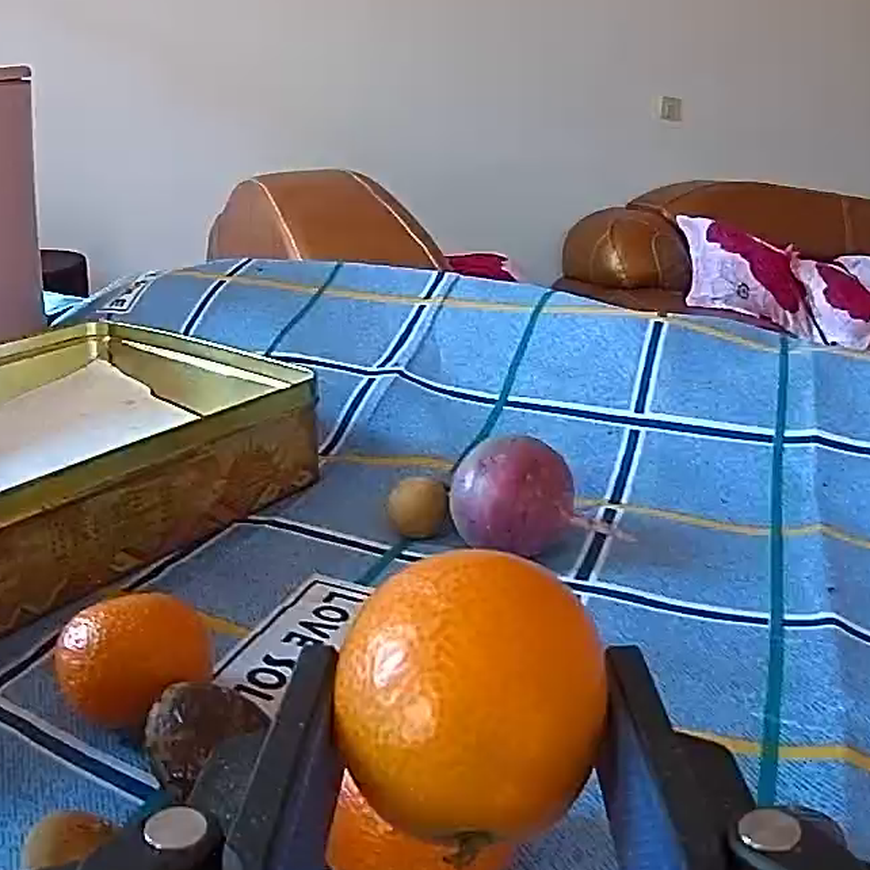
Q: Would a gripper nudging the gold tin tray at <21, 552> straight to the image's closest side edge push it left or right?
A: left
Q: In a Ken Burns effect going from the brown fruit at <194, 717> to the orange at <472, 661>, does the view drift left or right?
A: right
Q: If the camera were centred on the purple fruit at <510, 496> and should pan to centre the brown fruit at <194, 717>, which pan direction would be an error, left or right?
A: right
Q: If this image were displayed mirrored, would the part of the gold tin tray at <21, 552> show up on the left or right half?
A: right
